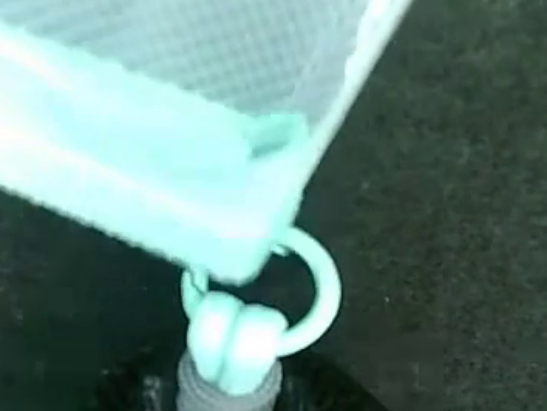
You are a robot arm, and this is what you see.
what is distance of the mint strap at column 232, row 340 to the camera
Report lengths in centimeters. -> 11.1 cm
How far is the mint strap at column 232, row 340 located from the point at column 461, row 334 (centimeters)? -> 5.1 cm
Tell me the distance between the camera and the point at column 461, row 334. Report lengths in centimeters. -> 13.8 cm
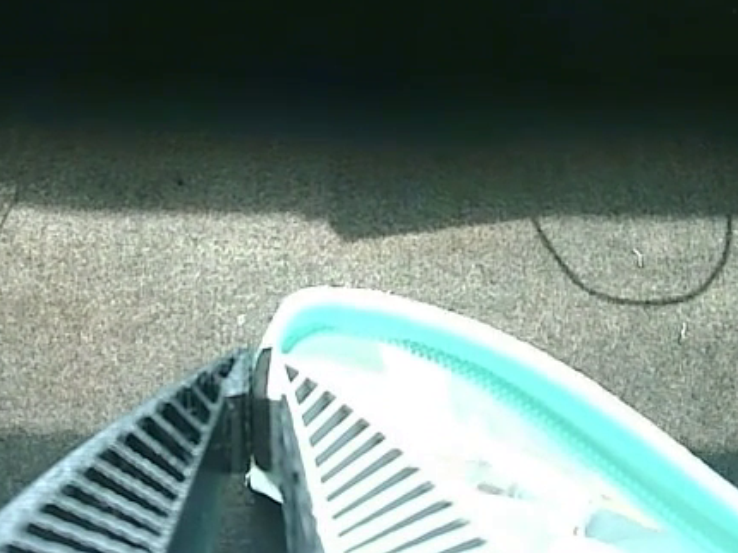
what is distance of the point at column 375, row 167 to the camera
Report lengths in centimeters. -> 26.5 cm
How far is the point at column 316, row 534 located from the point at column 665, row 361 (centimeters)? -> 20.6 cm
Tell me the distance between the camera and the point at column 447, row 277. Report lengths in centimeters. -> 26.5 cm
